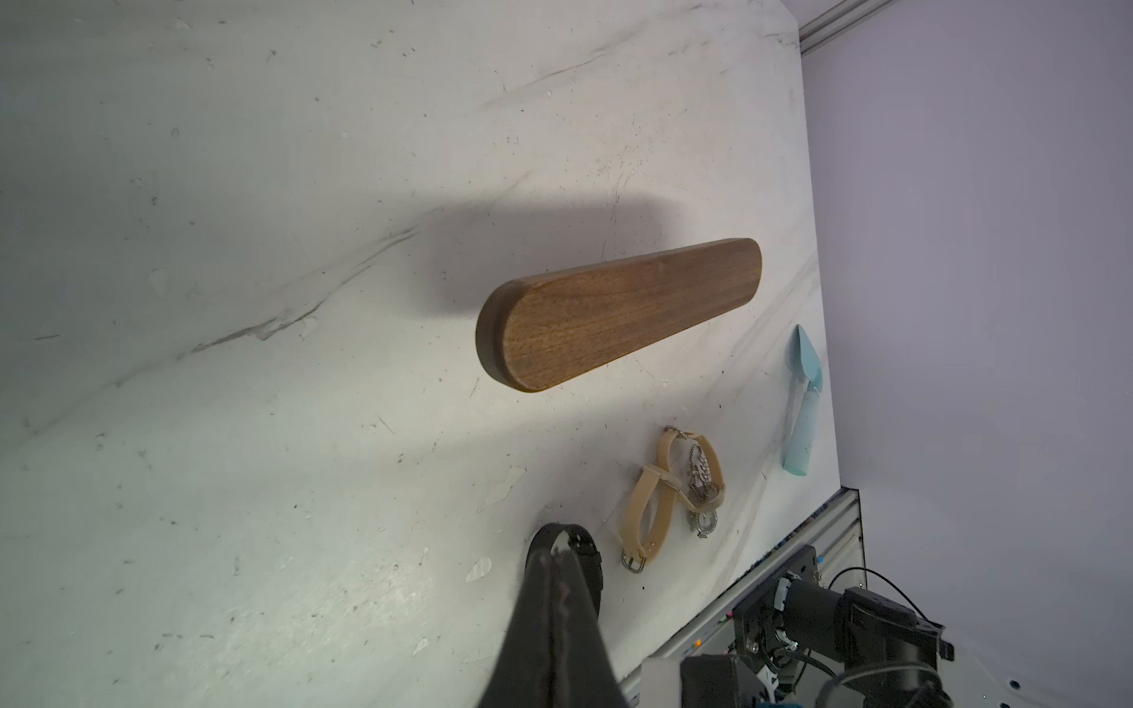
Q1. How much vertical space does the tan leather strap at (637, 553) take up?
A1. Roughly 1.1 inches.

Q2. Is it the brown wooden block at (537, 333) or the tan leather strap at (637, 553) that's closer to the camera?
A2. The brown wooden block.

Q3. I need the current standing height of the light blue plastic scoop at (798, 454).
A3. Roughly 1.0 inches.

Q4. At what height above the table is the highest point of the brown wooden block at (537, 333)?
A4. Roughly 3.5 inches.

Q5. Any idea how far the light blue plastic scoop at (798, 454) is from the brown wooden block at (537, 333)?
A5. Roughly 18.6 inches.

